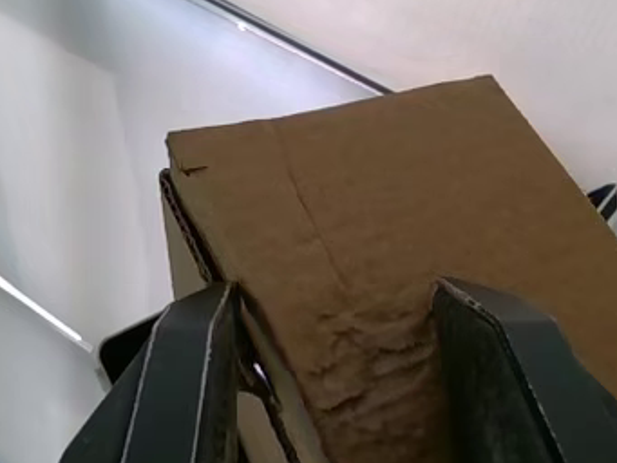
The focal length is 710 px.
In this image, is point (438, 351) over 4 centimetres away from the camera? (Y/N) Y
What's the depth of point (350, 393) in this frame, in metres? About 0.095 metres from the camera.
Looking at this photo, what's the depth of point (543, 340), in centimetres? Roughly 7.7 centimetres.
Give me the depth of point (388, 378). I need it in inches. Somewhere near 3.7 inches.
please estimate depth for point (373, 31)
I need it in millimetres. That's 852 millimetres.
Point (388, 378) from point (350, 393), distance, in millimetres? That's roughly 5 millimetres.
